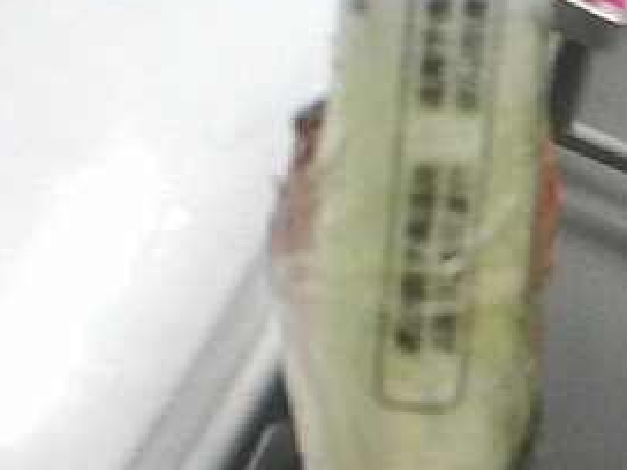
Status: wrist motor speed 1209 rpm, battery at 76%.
Operator: What is the distance between the camera and pixel 266,346?
Robot: about 10.7 in
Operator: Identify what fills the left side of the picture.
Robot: It is a smooth, bright white surface.
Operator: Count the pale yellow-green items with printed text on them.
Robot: There is one pale yellow-green item with printed text.
Operator: does pixel 595,415 exceed 21 in in distance from the camera
Robot: yep
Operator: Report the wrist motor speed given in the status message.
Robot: The wrist motor speed is 1209 rpm.
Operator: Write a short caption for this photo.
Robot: A blurry close-up shows a pale yellow-green item with dark printed text beside a bright white surface.
